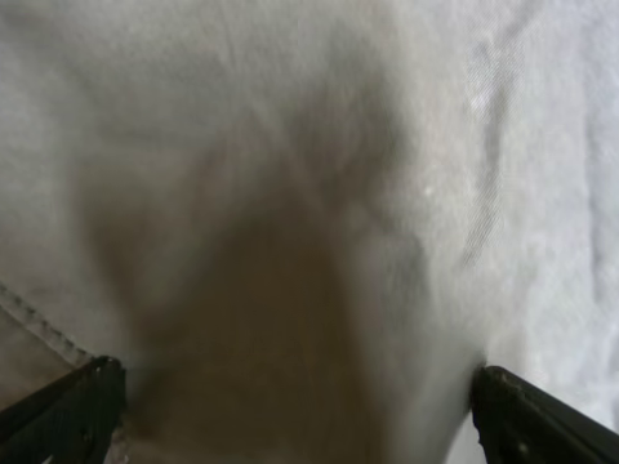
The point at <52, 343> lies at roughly 9.3 cm from the camera.
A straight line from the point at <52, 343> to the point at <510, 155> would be 11.3 cm long.
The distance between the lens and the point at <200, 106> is 8.6 cm.
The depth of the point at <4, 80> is 8.1 cm.
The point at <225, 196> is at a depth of 9.1 cm.
